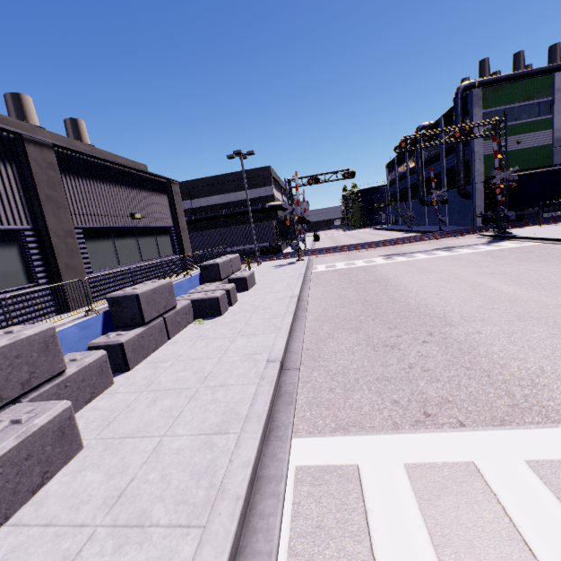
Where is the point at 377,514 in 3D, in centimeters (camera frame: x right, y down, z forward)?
(105, 254, 310)

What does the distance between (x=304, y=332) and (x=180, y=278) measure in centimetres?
717

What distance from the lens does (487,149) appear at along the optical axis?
32.3 meters

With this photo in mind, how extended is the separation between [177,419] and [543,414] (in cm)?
562

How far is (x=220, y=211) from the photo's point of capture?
1427 inches

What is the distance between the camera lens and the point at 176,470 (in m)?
3.78

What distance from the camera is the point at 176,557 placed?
2730mm

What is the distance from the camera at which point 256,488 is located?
140 inches

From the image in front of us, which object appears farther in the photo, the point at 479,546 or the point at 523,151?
the point at 523,151

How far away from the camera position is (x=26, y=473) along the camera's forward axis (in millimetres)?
3663

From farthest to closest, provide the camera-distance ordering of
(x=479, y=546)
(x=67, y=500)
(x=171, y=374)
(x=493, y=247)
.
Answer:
(x=493, y=247)
(x=171, y=374)
(x=67, y=500)
(x=479, y=546)

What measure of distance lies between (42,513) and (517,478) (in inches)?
219

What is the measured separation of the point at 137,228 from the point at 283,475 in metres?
12.0

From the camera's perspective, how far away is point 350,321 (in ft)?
30.0

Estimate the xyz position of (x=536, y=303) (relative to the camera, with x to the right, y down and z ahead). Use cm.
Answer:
(748, 67, 836)

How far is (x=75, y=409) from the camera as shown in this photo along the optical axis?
556 centimetres

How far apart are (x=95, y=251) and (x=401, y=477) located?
11028mm

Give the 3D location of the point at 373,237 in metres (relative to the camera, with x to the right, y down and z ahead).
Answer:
(14.23, -6.50, 43.87)

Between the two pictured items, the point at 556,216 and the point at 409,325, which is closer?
the point at 409,325

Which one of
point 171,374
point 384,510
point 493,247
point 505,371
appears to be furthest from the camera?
point 493,247

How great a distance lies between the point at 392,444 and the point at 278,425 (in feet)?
5.66

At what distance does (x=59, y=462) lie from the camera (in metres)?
4.10

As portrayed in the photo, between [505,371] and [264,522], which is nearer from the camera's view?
[264,522]
